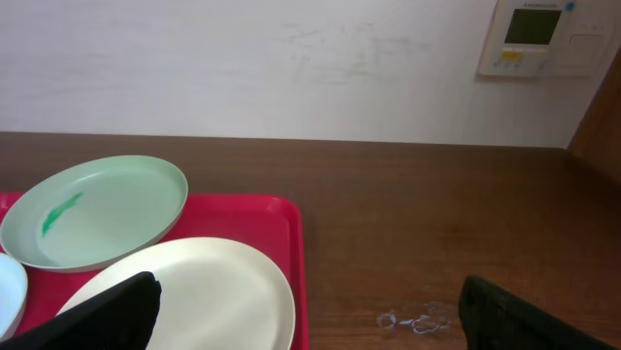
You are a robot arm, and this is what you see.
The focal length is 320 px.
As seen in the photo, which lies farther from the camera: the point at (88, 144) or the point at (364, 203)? point at (88, 144)
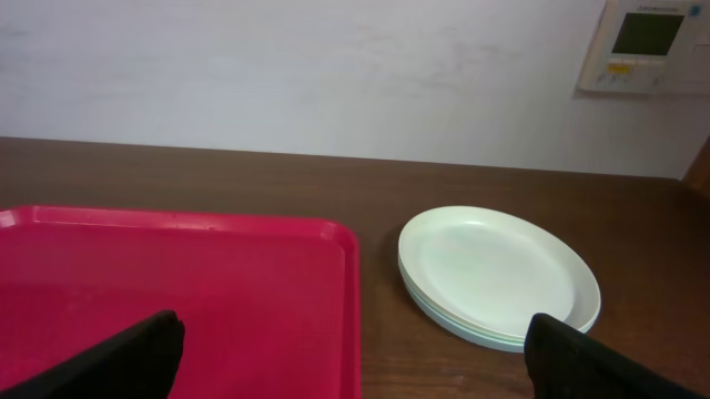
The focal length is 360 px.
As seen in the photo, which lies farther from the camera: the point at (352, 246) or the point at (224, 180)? point at (224, 180)
